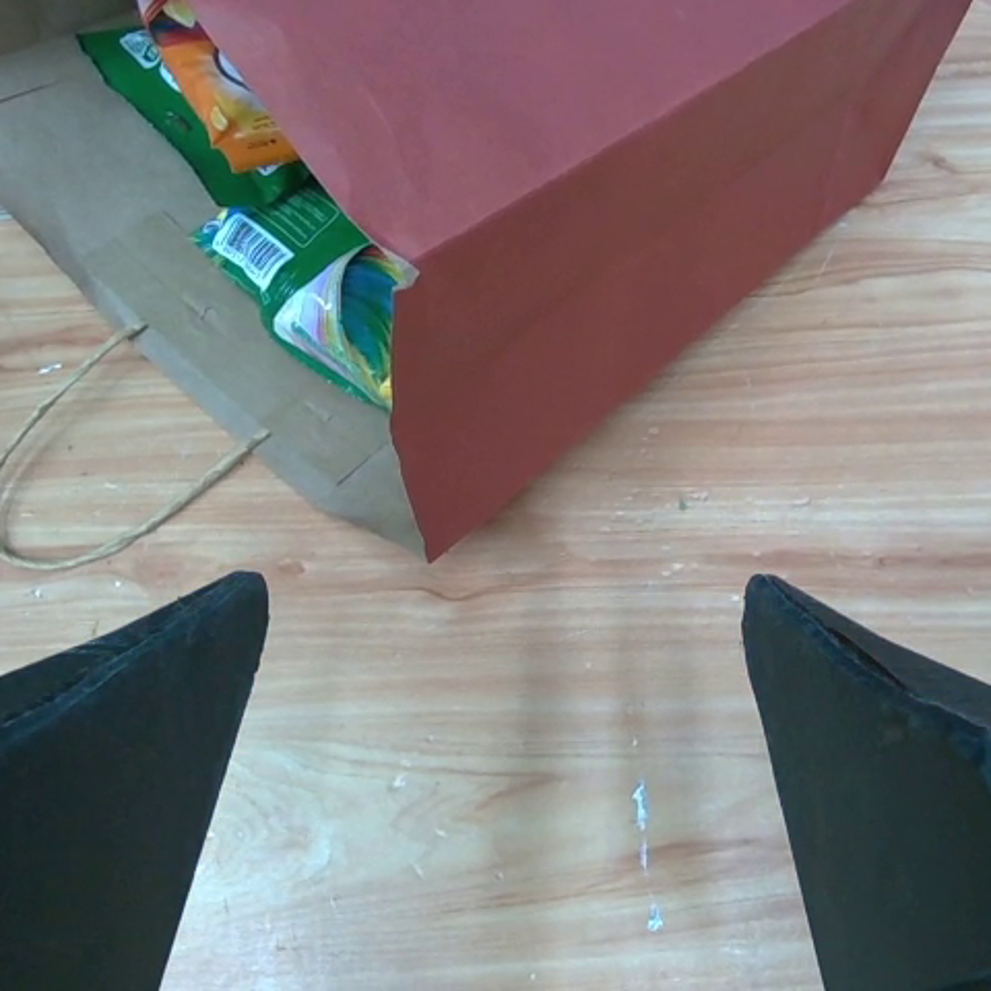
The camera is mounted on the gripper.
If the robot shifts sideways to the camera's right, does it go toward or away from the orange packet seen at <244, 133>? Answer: away from
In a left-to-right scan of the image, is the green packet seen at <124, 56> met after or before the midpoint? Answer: before
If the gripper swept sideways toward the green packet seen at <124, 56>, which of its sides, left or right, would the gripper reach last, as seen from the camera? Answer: left
